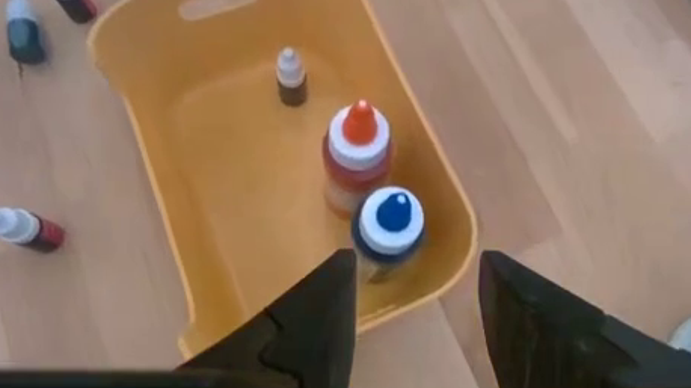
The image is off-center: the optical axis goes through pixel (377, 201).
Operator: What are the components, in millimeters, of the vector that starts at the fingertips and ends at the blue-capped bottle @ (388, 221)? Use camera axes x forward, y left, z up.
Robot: (100, 6, 10)
